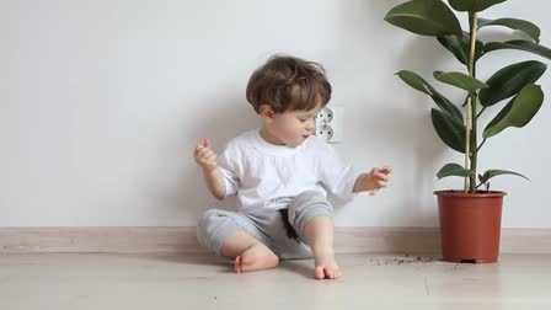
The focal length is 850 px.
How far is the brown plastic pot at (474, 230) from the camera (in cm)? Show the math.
Edges: (476, 191), (476, 263)
Real size ≈ 17.4 cm
Size in pixels = 263 − 191 = 72 px
Depth = focal length × real size ÷ size in pixels = 850 × 17.4 ÷ 72 = 205.4 cm
